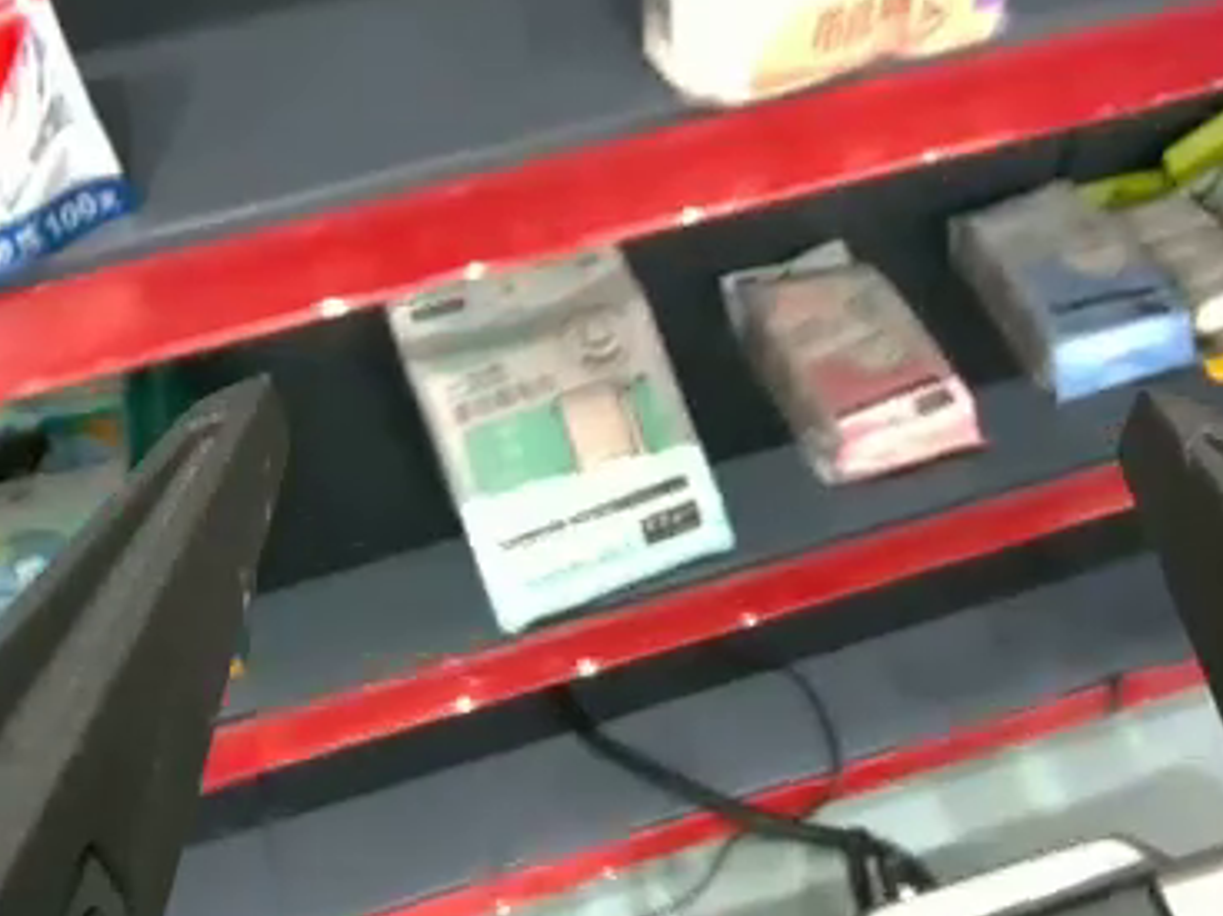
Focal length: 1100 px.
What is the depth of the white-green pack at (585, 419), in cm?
73.0
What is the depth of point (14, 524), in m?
0.560
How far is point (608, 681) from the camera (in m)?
1.054
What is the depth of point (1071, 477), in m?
0.801
